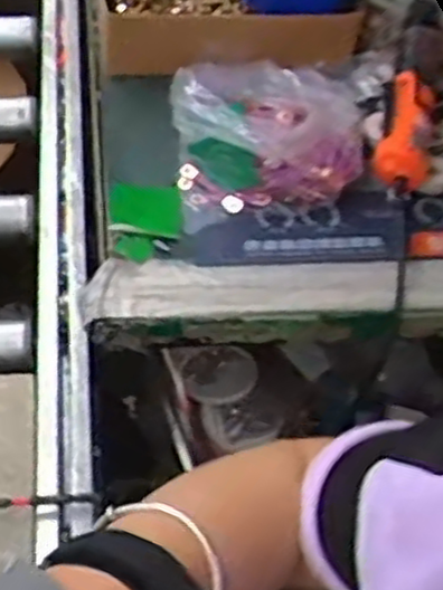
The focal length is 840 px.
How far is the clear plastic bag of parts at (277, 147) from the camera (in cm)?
75.5
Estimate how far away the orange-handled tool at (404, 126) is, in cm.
74.2
